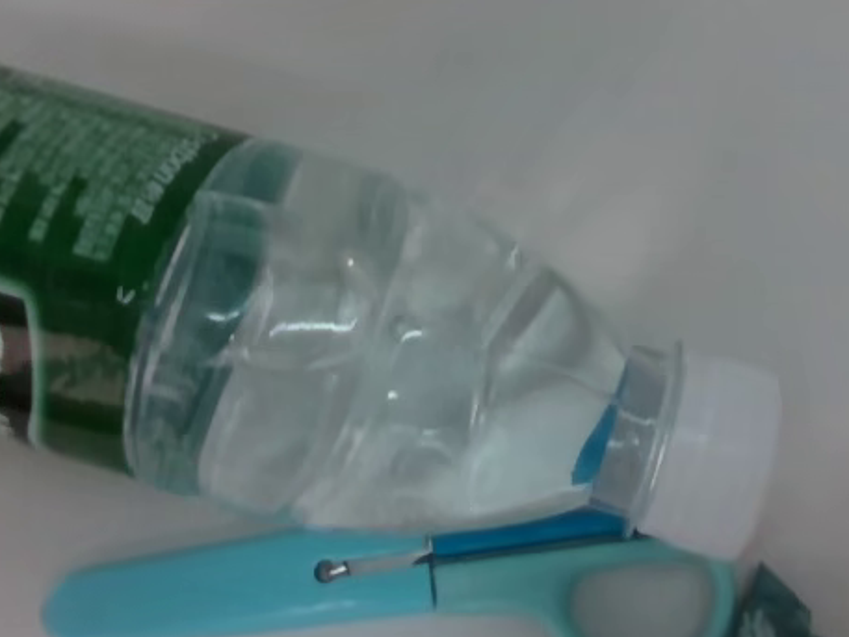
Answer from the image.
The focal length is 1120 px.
A grasp on the white cap requires a jaw opening of about 1.8cm.
The white cap is at a depth of 17.9cm.
In camera coordinates, the scissors has a depth of 20.3cm.
The estimated length of the white cap is 3.1cm.
The camera is separated from the bottle at (236,320) by 16.7cm.
